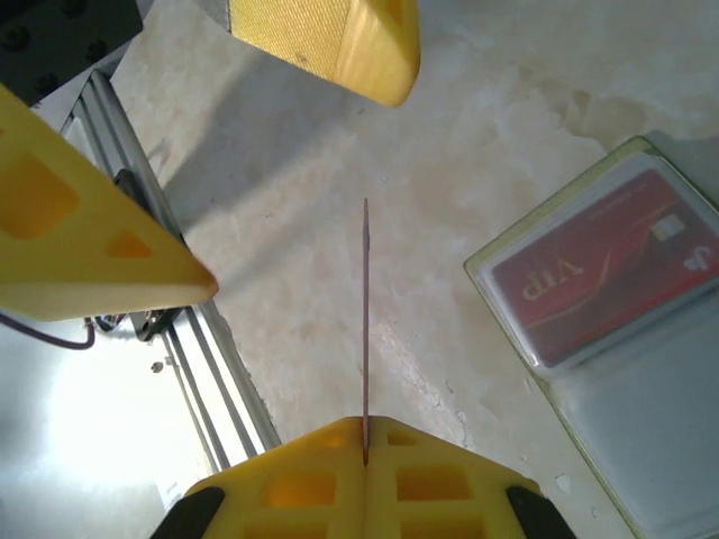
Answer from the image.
Operator: Which is nearer to us in this shot, pixel (690, 53) or pixel (109, 112)?
Robot: pixel (690, 53)
Operator: Quick check: how far is pixel (445, 281) from pixel (690, 53) (centimetres)?
Robot: approx. 15.6 centimetres
Operator: How much distance separates the camera from pixel (603, 405) (centimetres)?
Robot: approx. 19.3 centimetres
Operator: i need the depth for pixel (71, 434)
I need it in centimetres.
Robot: approx. 47.8 centimetres
Operator: Please identify which of pixel (445, 281) and pixel (138, 265) is nearest the camera.
Robot: pixel (138, 265)
Operator: Where along the depth axis is pixel (563, 491), counting from the camera (centimetres)?
Robot: approx. 20.3 centimetres
Operator: Please determine how far apart pixel (71, 434) and pixel (138, 265) are. I need it in centimetres.
Robot: approx. 52.5 centimetres
